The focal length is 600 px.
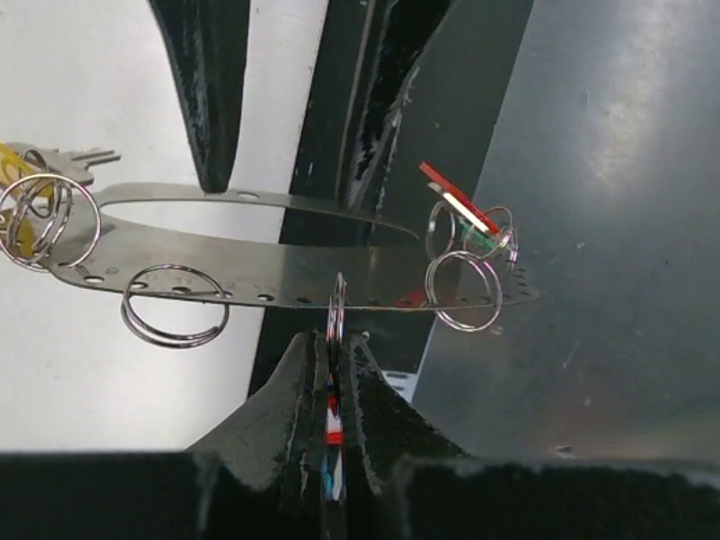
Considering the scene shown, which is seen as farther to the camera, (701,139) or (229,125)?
(701,139)

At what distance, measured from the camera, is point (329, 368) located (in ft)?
0.385

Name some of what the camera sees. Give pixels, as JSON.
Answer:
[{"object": "yellow-tagged key", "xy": [10, 160]}, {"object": "empty ring", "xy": [174, 306]}, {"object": "red tag", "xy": [464, 200]}, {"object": "split ring", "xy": [336, 308]}]

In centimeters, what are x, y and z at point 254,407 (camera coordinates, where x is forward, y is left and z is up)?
(9.5, 1.7, -2.2)

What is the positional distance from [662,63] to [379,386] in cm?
40.5

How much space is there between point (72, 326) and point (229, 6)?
14.37 inches

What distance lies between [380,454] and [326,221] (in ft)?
1.138

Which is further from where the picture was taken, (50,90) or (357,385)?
(50,90)

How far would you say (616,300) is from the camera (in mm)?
473

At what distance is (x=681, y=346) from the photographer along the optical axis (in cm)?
49.7

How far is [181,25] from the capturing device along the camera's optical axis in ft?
0.323

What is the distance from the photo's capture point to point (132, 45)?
360 millimetres

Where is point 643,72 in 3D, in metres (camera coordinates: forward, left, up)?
(0.414, -0.193, 0.134)

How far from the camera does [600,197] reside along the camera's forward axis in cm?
44.0

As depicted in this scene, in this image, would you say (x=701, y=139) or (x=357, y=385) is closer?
(x=357, y=385)

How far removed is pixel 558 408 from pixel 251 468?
47.8 cm

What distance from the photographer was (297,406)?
94 millimetres

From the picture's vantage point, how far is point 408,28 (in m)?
0.097
